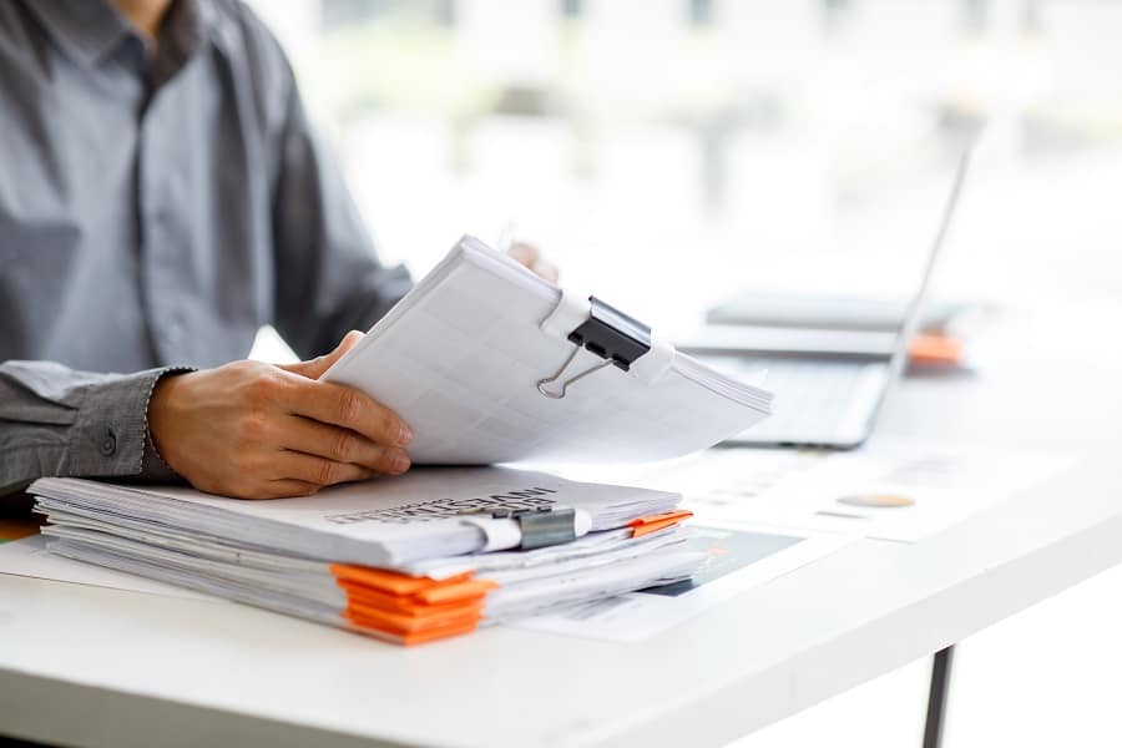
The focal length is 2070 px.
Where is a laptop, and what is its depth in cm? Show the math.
Position in the image: (832, 375)
Edge pixels: (729, 445), (969, 163)
Span in the image = sqrt((969 - 729)^2 + (445 - 163)^2) = 370 px
Actual span ≈ 33.4 cm
Distance from the camera = focal length * actual span / span in the image = 2070 * 33.4 / 370 = 186.9 cm
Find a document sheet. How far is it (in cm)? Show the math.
Position in the image: (508, 360)
Edge pixels: (362, 342), (758, 420)
Span in the image = sqrt((758 - 362)^2 + (420 - 342)^2) = 404 px
Actual span ≈ 25.7 cm
Distance from the camera = focal length * actual span / span in the image = 2070 * 25.7 / 404 = 131.7 cm
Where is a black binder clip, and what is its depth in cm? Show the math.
Position in the image: (535, 524)
Edge pixels: (461, 511), (575, 531)
Span in the image = sqrt((575 - 461)^2 + (531 - 511)^2) = 116 px
Actual span ≈ 6.9 cm
Distance from the camera = focal length * actual span / span in the image = 2070 * 6.9 / 116 = 123.1 cm
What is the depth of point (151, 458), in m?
1.37
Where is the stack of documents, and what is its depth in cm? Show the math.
Position in the image: (384, 547)
Edge pixels: (45, 532), (703, 557)
Span in the image = sqrt((703 - 45)^2 + (557 - 532)^2) = 658 px
Actual span ≈ 39.9 cm
Distance from the camera = focal length * actual span / span in the image = 2070 * 39.9 / 658 = 125.5 cm
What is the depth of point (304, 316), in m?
2.21
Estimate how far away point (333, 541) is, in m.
1.19
